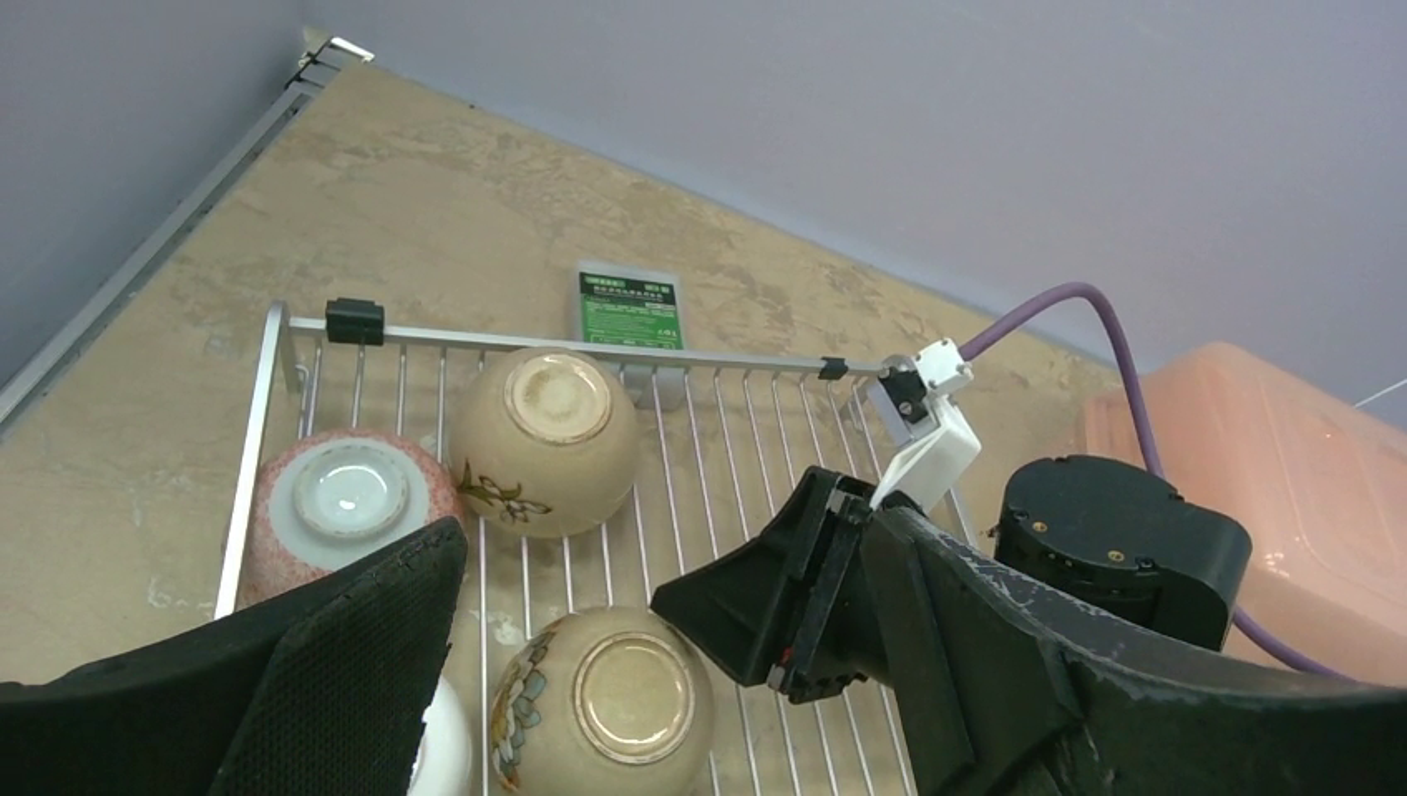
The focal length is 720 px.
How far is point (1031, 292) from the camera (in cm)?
76.7
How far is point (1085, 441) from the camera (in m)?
0.543
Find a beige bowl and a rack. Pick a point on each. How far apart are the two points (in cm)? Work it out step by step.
Beige bowl: pixel (603, 697), depth ≈ 32.2 cm
Rack: pixel (769, 418), depth ≈ 57.8 cm
Offset in the image plane ≈ 15.4 cm
Depth offset = 57.8 - 32.2 = 25.6 cm
Distance = √(offset in the image plane² + depth offset²) = √(15.4² + 25.6²) = 29.9 cm
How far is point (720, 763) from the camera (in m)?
0.423
